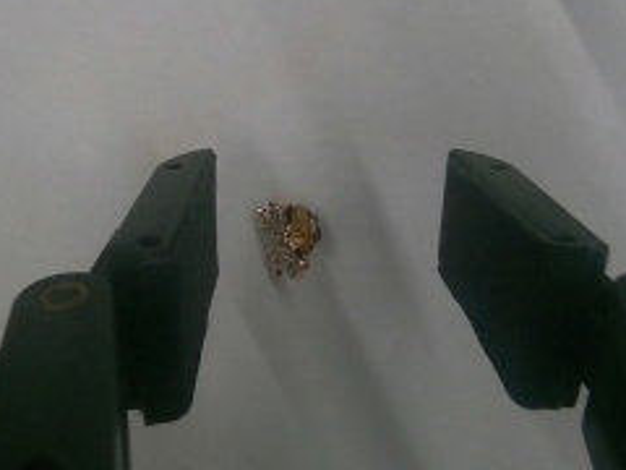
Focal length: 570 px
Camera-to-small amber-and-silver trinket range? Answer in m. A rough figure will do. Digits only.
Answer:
0.12
